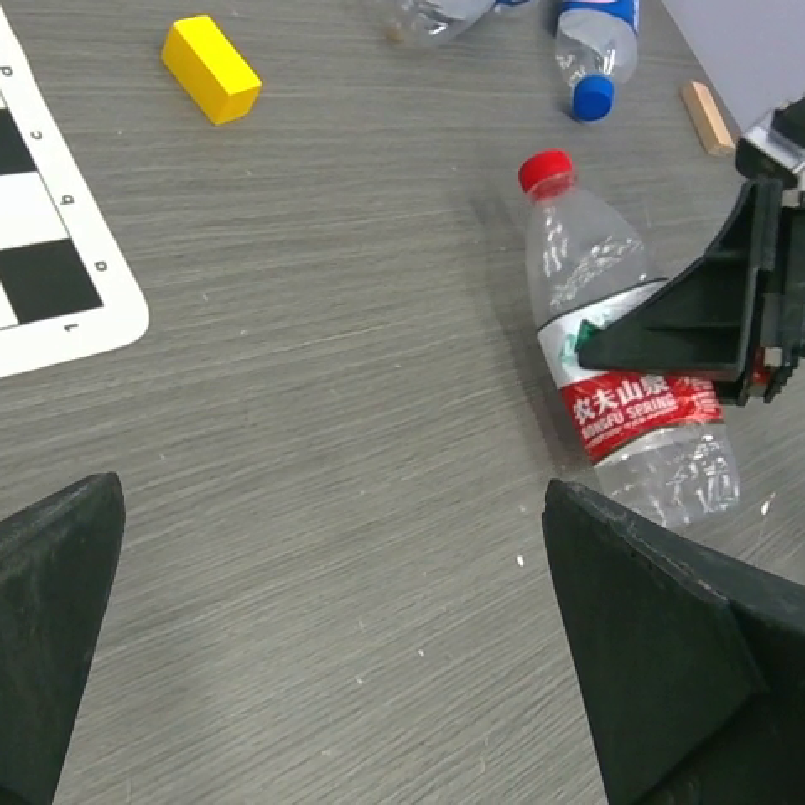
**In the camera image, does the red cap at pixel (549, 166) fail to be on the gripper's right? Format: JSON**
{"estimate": "no"}

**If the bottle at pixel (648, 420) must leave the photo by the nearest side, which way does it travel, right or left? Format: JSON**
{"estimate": "right"}

